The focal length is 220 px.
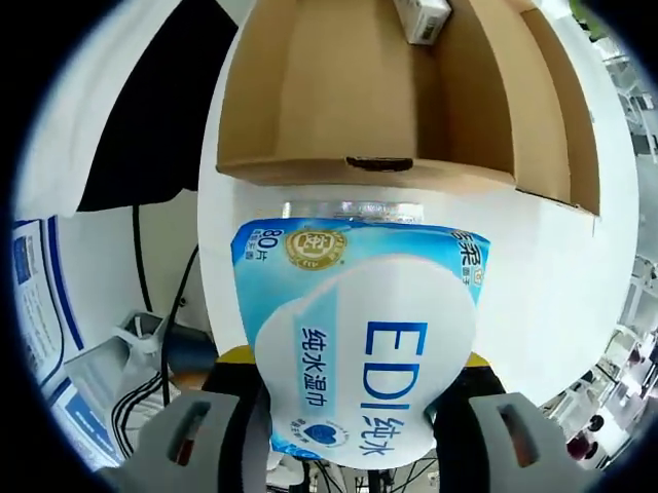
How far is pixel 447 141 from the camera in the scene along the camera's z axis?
0.506ft

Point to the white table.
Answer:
(555, 277)

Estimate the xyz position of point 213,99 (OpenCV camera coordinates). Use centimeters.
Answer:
(-13.6, -15.7, 14.9)

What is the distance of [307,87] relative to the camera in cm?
14.7

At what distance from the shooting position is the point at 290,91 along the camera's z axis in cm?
14.7

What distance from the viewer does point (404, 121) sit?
15.3 cm

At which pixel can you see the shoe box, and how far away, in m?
(360, 103), 0.150 m

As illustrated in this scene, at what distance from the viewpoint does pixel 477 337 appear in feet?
0.662

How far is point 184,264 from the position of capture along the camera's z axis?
0.967 metres

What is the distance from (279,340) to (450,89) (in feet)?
0.689

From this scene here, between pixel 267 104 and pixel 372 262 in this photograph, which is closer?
pixel 372 262

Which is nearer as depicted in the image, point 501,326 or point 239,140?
point 239,140

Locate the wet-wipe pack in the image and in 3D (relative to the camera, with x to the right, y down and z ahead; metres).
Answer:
[365,339], at (0.006, 0.026, 0.060)

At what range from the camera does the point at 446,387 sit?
0.060 metres

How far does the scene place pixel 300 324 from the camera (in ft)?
0.204

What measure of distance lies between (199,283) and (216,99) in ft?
3.656

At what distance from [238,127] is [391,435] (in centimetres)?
16.6

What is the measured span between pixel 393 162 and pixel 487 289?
0.181 meters

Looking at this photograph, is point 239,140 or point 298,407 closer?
point 298,407

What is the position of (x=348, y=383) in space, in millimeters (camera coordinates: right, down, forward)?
(1, 43, 62)
